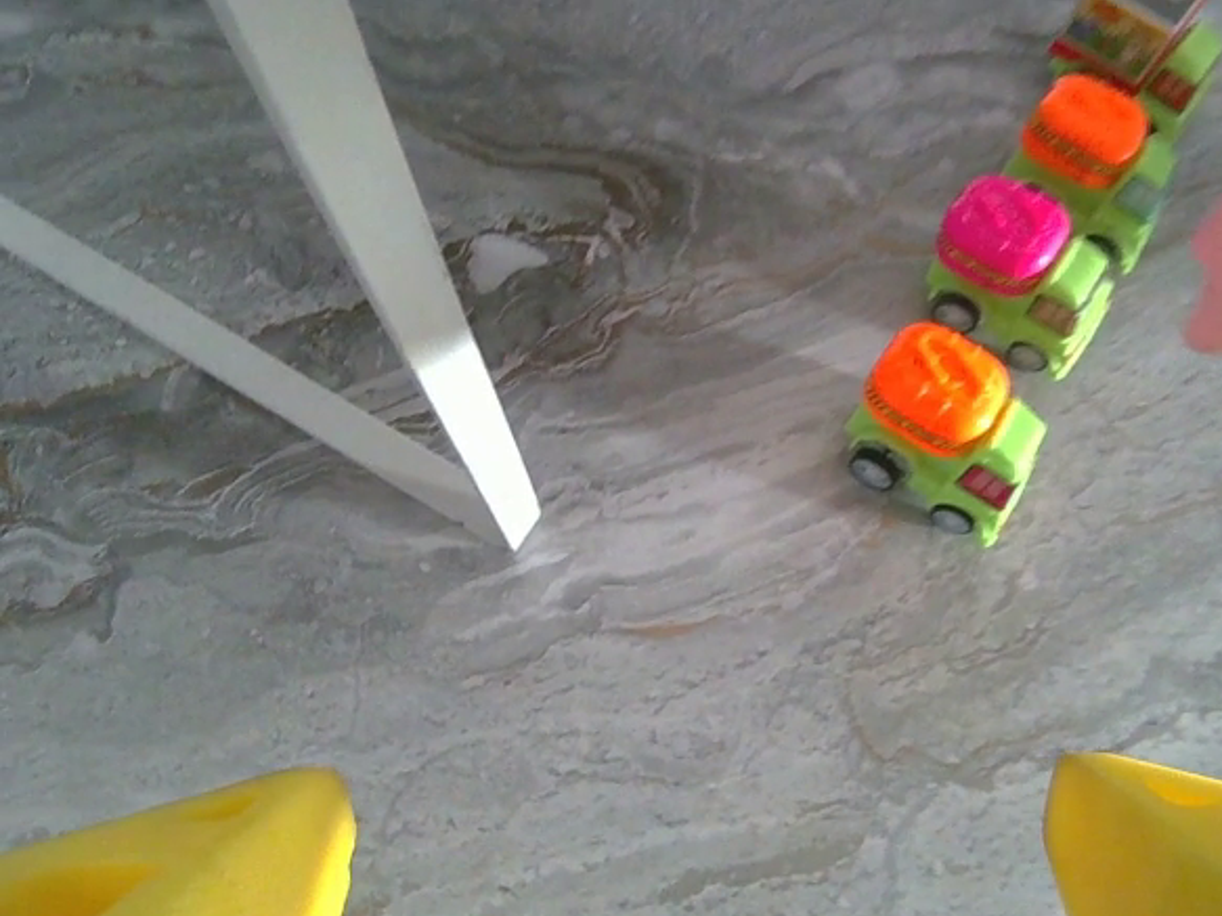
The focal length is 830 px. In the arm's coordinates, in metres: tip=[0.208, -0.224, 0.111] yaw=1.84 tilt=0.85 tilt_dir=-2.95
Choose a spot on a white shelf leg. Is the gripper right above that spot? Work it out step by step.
White shelf leg: pixel (401, 267)
Going straight down, the gripper lands at: (654, 821)
Gap right in the picture: about -0.037 m
Gap up in the picture: about 0.060 m
Picture right, in the arm's axes = (cos(yaw), sin(yaw)) = (cos(1.84), sin(1.84)) = (-0.266, 0.964)
Picture up, in the arm's axes = (-sin(yaw), cos(yaw)) = (-0.964, -0.266)
Move = gap right * picture right + gap up * picture up = -0.037 * (-0.266, 0.964) + 0.060 * (-0.964, -0.266) = (-0.048, -0.052) m
New position = tip + move = (0.208, -0.224) + (-0.048, -0.052) = (0.160, -0.276) m
Distance to move = sqrt((-0.048)^2 + (-0.052)^2) = 0.071 m
Lined up (within 0.02 m)? 0.071 >= 0.02, so no
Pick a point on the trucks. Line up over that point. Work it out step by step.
Trucks: pixel (948, 428)
Going straight down, the gripper lands at: (654, 821)
Gap right in the picture: about 0.063 m
Gap up in the picture: about 0.082 m
Picture right, in the arm's axes = (cos(yaw), sin(yaw)) = (cos(1.84), sin(1.84)) = (-0.266, 0.964)
Picture up, in the arm's axes = (-sin(yaw), cos(yaw)) = (-0.964, -0.266)
Move = gap right * picture right + gap up * picture up = 0.063 * (-0.266, 0.964) + 0.082 * (-0.964, -0.266) = (-0.096, 0.039) m
New position = tip + move = (0.208, -0.224) + (-0.096, 0.039) = (0.112, -0.185) m
Distance to move = sqrt((-0.096)^2 + 0.039^2) = 0.104 m
Lined up to begin with (within 0.02 m)? 0.104 >= 0.02, so no
